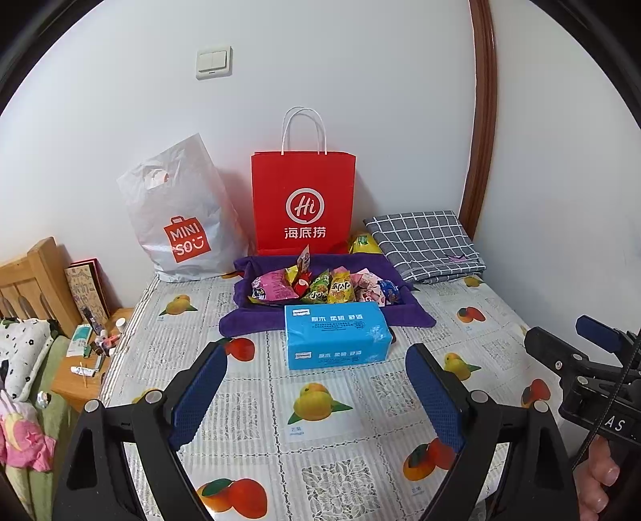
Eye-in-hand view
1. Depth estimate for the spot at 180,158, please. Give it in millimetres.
I'd say 359 millimetres.
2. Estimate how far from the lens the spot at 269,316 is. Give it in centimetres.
Roughly 40.2 centimetres.
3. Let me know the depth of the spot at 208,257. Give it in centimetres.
Maybe 50.3 centimetres.
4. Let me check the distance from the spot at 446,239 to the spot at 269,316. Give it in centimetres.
Straight line: 57.4 centimetres.
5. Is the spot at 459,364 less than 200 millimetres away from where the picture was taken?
nope
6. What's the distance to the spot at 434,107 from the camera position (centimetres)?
Somewhere near 52.7 centimetres.
